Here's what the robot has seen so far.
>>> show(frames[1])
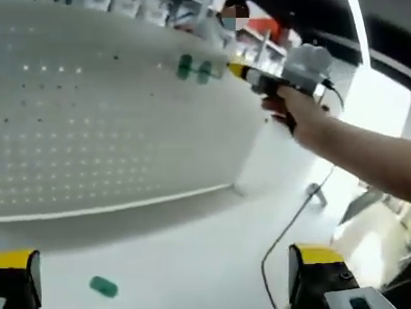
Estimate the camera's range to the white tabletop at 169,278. Estimated at 0.346 m.
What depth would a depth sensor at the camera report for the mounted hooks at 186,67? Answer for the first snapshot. The mounted hooks at 186,67 sits about 0.372 m away.
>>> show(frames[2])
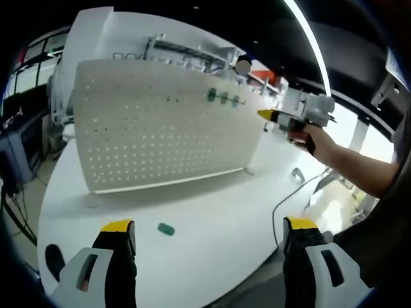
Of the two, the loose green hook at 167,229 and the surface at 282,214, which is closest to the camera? Should be the loose green hook at 167,229.
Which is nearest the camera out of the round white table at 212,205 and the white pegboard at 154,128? Should be the white pegboard.
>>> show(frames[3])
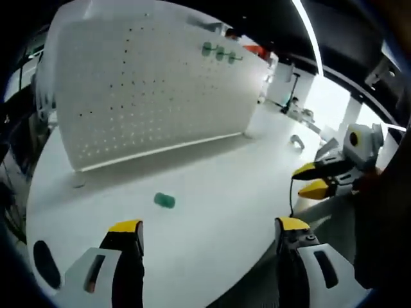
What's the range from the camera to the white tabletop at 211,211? It's 0.274 m away.
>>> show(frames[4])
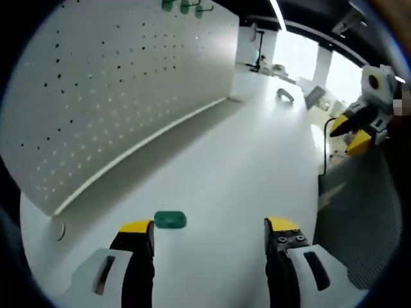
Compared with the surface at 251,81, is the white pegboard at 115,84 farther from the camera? no
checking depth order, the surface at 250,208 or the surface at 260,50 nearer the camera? The surface at 250,208 is closest.
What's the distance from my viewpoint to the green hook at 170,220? Roughly 0.162 m.
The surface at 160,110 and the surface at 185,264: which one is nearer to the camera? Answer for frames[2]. The surface at 185,264, I think.
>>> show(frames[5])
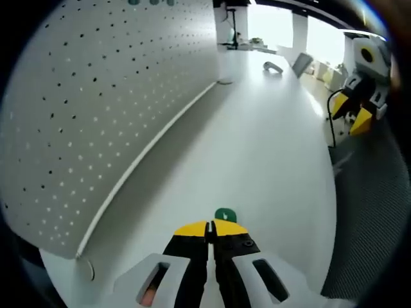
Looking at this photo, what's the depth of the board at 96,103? Looks like 0.135 m.
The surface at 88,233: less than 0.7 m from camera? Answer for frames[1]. yes
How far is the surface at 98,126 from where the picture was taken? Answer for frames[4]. It's about 0.174 m away.
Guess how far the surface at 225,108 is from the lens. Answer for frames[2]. Close to 0.429 m.
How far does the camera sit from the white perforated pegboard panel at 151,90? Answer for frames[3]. Close to 0.275 m.
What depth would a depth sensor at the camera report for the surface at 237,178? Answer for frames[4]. That's 0.236 m.
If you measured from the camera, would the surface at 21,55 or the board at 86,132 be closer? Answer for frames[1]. That's the surface at 21,55.
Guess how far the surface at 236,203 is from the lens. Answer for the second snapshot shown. Maybe 0.460 m.
